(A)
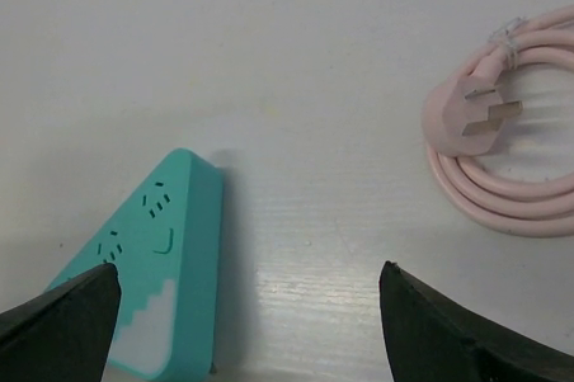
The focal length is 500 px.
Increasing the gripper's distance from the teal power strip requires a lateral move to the right.
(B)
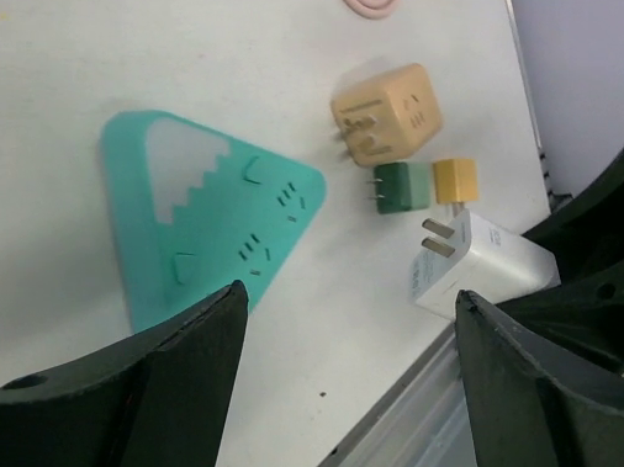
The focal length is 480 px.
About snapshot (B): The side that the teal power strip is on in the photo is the left.
